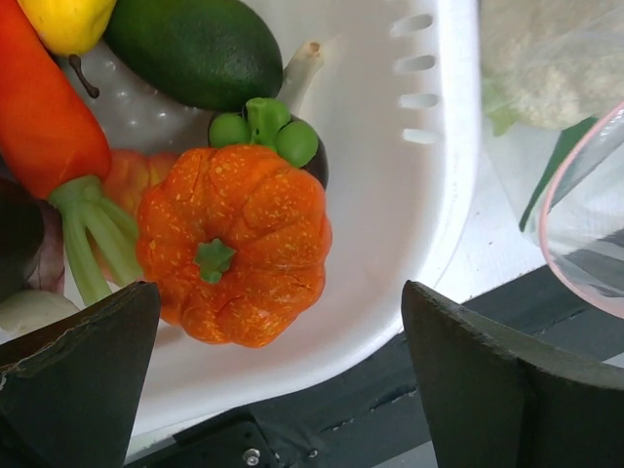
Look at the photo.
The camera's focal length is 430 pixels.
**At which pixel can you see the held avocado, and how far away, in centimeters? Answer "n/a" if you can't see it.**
n/a

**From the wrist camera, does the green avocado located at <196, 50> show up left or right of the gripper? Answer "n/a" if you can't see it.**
That's left.

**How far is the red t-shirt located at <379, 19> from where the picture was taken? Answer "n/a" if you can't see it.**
n/a

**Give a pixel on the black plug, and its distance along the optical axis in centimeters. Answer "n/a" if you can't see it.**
n/a

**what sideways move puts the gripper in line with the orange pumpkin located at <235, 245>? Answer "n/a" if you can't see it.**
I'd say 1.4 cm left.

